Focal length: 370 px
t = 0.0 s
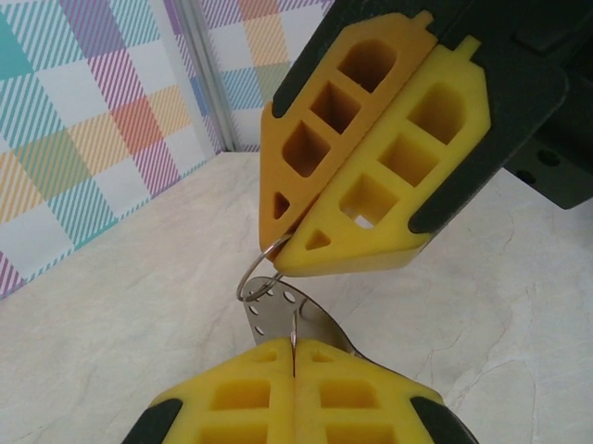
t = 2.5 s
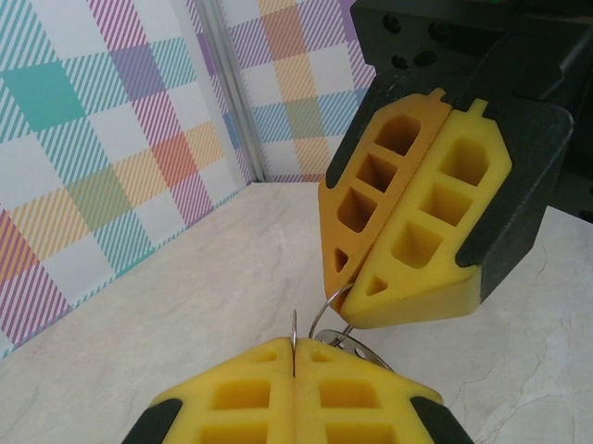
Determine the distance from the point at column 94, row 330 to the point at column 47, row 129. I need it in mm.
~319 mm.

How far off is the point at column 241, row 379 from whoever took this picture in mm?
~71 mm.

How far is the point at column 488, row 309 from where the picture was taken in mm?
~352 mm.

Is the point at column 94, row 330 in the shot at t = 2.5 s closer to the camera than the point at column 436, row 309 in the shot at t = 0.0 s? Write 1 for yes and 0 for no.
0

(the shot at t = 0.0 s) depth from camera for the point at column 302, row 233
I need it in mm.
~86 mm.

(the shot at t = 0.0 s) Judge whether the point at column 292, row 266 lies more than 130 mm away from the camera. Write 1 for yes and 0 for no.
0

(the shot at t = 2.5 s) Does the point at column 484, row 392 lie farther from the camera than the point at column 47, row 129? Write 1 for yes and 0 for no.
0

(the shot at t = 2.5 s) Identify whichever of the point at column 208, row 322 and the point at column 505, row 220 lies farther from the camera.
The point at column 208, row 322.

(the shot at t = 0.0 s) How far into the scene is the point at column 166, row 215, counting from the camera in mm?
~617 mm.

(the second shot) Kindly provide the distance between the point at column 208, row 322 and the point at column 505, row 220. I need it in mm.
~412 mm.

